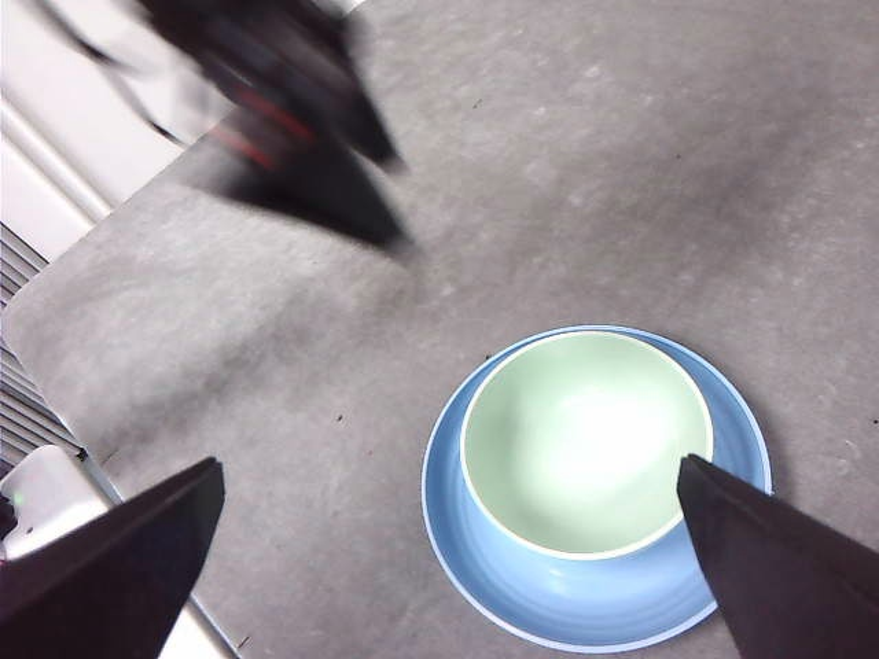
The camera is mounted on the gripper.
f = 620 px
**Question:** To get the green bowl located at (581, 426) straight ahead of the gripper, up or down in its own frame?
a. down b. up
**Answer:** a.

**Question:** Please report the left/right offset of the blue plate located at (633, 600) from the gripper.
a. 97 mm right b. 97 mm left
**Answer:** a.

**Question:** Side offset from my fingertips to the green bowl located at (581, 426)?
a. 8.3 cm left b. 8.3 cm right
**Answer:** b.

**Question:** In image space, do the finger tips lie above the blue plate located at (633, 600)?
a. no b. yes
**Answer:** b.

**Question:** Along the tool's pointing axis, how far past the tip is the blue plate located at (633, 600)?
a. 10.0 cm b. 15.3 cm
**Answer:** b.

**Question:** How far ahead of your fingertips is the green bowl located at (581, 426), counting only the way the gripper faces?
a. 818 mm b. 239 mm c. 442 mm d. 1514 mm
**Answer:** b.

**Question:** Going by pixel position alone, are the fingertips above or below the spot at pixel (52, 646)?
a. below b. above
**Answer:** b.

